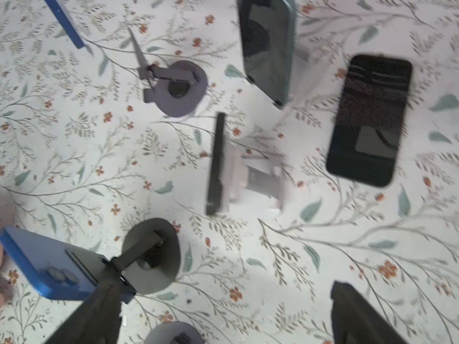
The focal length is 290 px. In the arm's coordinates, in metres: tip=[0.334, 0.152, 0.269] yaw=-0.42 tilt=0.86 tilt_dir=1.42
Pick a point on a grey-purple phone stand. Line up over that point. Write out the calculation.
Grey-purple phone stand: at (177, 82)
Going straight down, the gripper lands at: (290, 262)
Gap right in the image ≈ -0.143 m
Gap up in the image ≈ 0.227 m
Image right, in the arm's axes = (cos(yaw), sin(yaw)) = (cos(-0.42), sin(-0.42)) = (0.913, -0.408)
Image up, in the arm's axes = (-sin(yaw), cos(yaw)) = (0.408, 0.913)
Move = gap right × image right + gap up × image up = -0.143 × (0.913, -0.408) + 0.227 × (0.408, 0.913) = (-0.038, 0.266) m
New position = tip + move = (0.334, 0.152) + (-0.038, 0.266) = (0.296, 0.418) m
Length of the move = √((-0.038)² + 0.266²) = 0.269 m
Lined up before the move (within 0.02 m)? 0.269 ≥ 0.02, so no
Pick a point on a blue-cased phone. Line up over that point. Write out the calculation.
Blue-cased phone: at (64, 269)
Going straight down, the gripper lands at: (290, 262)
Gap right in the image ≈ -0.162 m
Gap up in the image ≈ -0.001 m
Image right, in the arm's axes = (cos(yaw), sin(yaw)) = (cos(-0.42), sin(-0.42)) = (0.913, -0.408)
Image up, in the arm's axes = (-sin(yaw), cos(yaw)) = (0.408, 0.913)
Move = gap right × image right + gap up × image up = -0.162 × (0.913, -0.408) + (-0.001) × (0.408, 0.913) = (-0.148, 0.065) m
New position = tip + move = (0.334, 0.152) + (-0.148, 0.065) = (0.186, 0.217) m
Length of the move = √((-0.148)² + 0.065²) = 0.162 m
Lined up before the move (within 0.02 m)? 0.162 ≥ 0.02, so no
